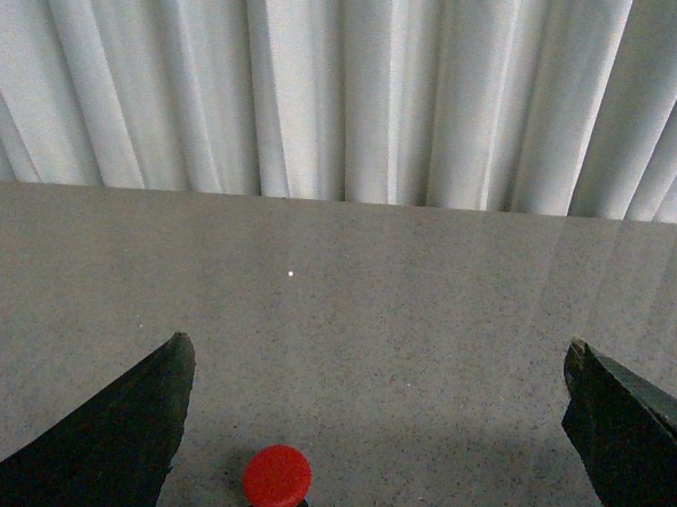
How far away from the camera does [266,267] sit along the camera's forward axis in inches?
22.30

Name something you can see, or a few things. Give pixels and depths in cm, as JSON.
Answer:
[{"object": "red domed cap", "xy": [275, 476], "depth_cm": 25.1}]

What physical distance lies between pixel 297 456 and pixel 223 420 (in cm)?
13.2

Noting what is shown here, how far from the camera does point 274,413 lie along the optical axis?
0.378m

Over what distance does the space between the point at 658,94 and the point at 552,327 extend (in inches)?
13.11

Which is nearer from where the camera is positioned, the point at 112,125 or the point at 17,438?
the point at 17,438

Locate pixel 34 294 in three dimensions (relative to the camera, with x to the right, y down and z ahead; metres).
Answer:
(-0.348, 0.047, 0.516)

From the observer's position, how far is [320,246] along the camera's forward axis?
611mm

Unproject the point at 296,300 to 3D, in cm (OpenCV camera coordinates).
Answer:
(-4.7, 5.2, 50.9)

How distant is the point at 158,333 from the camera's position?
18.24 inches

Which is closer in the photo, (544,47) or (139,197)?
(544,47)

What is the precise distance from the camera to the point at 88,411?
7.3cm

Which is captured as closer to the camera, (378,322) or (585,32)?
(378,322)

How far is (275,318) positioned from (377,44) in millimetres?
363

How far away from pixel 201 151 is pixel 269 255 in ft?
0.730

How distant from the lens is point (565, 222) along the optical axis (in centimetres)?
68.5

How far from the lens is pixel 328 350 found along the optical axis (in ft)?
1.450

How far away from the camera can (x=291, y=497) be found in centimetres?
24.2
